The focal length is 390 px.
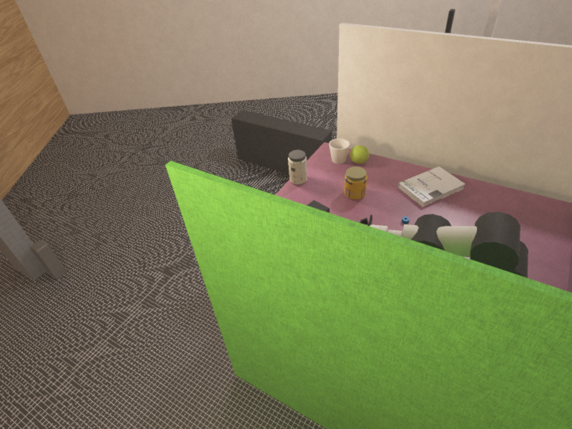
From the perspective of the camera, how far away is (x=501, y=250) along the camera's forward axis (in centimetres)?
87.8

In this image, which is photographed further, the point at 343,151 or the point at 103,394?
the point at 103,394

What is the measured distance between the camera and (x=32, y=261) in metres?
2.208

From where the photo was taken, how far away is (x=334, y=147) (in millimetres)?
1683

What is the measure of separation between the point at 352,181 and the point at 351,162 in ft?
0.859

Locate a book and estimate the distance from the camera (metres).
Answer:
[431, 186], 1.474 metres

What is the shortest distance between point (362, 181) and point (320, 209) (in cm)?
20.7

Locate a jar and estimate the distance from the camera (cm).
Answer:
(297, 166), 151.1 cm

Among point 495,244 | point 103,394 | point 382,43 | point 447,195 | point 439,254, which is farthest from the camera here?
point 103,394

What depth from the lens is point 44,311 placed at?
2090 mm

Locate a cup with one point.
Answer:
(340, 154)

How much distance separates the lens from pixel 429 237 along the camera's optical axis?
39.50 inches

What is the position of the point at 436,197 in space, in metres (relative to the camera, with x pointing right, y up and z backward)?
(0.558, 0.062, -1.434)

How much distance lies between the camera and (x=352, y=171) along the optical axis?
1.447 meters

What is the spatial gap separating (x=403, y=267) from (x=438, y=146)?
3.634 feet

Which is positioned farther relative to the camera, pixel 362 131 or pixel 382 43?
pixel 362 131

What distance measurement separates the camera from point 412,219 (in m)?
1.382

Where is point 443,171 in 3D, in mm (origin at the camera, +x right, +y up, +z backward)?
(626, 172, -1538)

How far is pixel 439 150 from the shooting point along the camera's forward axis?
1708mm

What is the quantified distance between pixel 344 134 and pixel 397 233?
0.957m
